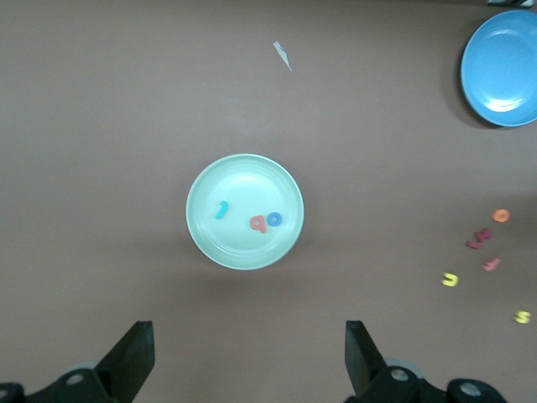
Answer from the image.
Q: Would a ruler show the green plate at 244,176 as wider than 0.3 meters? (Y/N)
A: N
